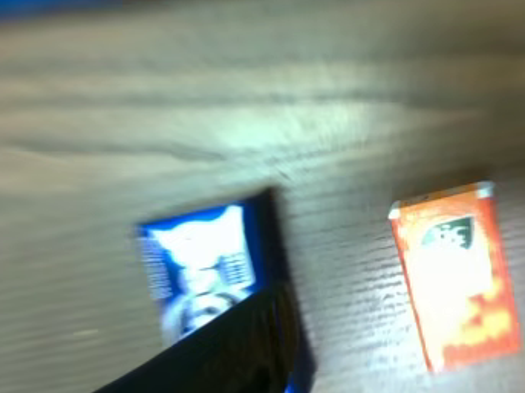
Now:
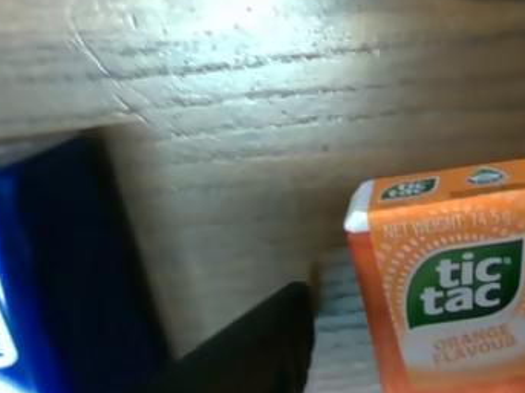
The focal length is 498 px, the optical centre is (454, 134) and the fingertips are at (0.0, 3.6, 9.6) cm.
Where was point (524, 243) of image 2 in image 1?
[472, 218]
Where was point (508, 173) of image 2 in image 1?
[461, 187]
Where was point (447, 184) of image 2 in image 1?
[434, 195]
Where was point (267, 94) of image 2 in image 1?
[346, 162]
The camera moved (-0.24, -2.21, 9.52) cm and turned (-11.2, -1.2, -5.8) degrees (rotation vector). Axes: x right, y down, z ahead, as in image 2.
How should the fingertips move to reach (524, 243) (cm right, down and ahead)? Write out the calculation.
Same point in image 1: (472, 218)
Lens distortion: small
With the camera's turn undone = (472, 218) rotated by (11.2, 1.2, 5.8) degrees = (479, 122)
Disparity in y = 122 − 243 = -121 px
Pixels from centre = 122 − 134 = -12 px
Depth = (focal length × move down − pixels from centre × move ahead) ÷ disparity = (498 × (-2.21) − (-12) × 9.52) ÷ (-121) = (-1100.58 − (-114.24)) ÷ (-121) = -986.34 ÷ (-121) = 8.2 cm
Right of the camera = (x − centre x) × depth ÷ focal length = (524 − 454) × 8.2 ÷ 498 = 1.2 cm
Down from the camera = (y − centre y) × depth ÷ focal length = (243 − 134) × 8.2 ÷ 498 = 1.8 cm
From the fingertips = (right, down, depth) − fingertips = (1.2, 1.8, 8.2) − (0.0, 3.6, 9.6) = (1.2, -1.8, -1.4) cm
Would closing now pinch that exact spot? no
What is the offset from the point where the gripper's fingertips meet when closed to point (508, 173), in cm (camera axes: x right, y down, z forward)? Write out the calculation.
Same point in image 1: (461, 187)
Lens distortion: small
With the camera's turn undone = (461, 187) rotated by (11.2, 1.2, 5.8) degrees = (471, 90)
Disparity in y = 90 − 173 = -83 px
Pixels from centre = 90 − 134 = -44 px
Depth = (focal length × move down − pixels from centre × move ahead) ÷ disparity = (498 × (-2.21) − (-44) × 9.52) ÷ (-83) = (-1100.58 − (-418.88)) ÷ (-83) = -681.7 ÷ (-83) = 8.2 cm
Right of the camera = (x − centre x) × depth ÷ focal length = (508 − 454) × 8.2 ÷ 498 = 0.9 cm
Down from the camera = (y − centre y) × depth ÷ focal length = (173 − 134) × 8.2 ÷ 498 = 0.6 cm
From the fingertips = (right, down, depth) − fingertips = (0.9, 0.6, 8.2) − (0.0, 3.6, 9.6) = (0.9, -3.0, -1.4) cm
Would closing now pinch that exact spot? no
